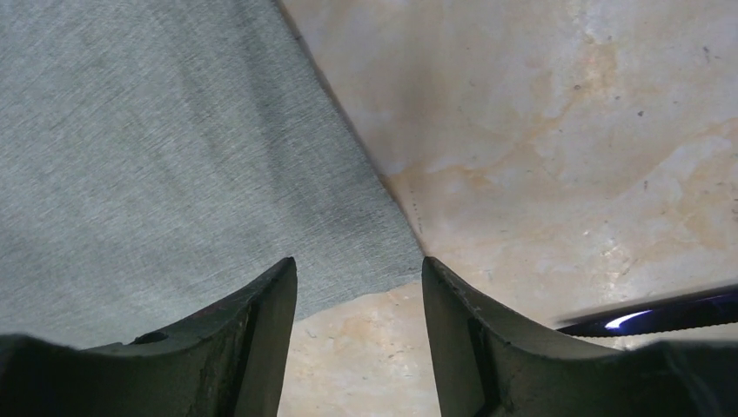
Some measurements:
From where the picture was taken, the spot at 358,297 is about 7.6in away.
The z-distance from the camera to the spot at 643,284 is 6.5in.
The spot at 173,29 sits 5.3in from the camera.
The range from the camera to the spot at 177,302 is 8.6in.
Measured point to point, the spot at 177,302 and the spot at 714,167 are 10.3in apart.
